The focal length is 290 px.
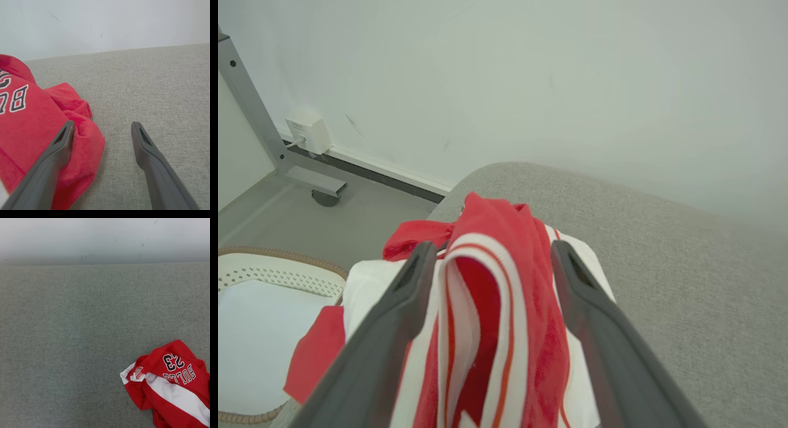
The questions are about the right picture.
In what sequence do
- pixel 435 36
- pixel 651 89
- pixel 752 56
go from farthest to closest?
pixel 435 36
pixel 651 89
pixel 752 56

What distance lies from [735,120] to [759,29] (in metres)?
0.112

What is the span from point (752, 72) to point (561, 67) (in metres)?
0.241

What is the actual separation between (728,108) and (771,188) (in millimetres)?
143

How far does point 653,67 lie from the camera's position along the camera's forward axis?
15.63 inches

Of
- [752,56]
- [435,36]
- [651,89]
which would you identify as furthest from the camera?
[435,36]

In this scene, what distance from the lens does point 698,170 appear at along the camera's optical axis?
0.460m

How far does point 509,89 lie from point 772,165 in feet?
1.332

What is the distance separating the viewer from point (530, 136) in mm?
561

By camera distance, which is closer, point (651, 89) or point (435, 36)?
point (651, 89)

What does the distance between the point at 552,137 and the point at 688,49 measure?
235 mm

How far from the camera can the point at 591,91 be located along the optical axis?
0.456 m

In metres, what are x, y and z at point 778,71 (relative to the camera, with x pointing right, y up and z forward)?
(0.326, 0.169, 0.341)

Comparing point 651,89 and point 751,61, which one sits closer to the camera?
point 751,61

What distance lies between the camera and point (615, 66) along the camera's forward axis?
1.372 feet

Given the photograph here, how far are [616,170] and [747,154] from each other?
178mm

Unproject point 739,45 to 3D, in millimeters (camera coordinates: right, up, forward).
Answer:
(281, 200, 343)

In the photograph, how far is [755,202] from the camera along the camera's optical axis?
0.451 m

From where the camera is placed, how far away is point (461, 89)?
562mm

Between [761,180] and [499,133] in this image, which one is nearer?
[761,180]

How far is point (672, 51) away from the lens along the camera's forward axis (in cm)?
37.7

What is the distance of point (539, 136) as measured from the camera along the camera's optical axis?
55.3 cm

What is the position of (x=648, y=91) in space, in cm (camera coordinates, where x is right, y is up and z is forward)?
(20.8, 17.4, 42.0)
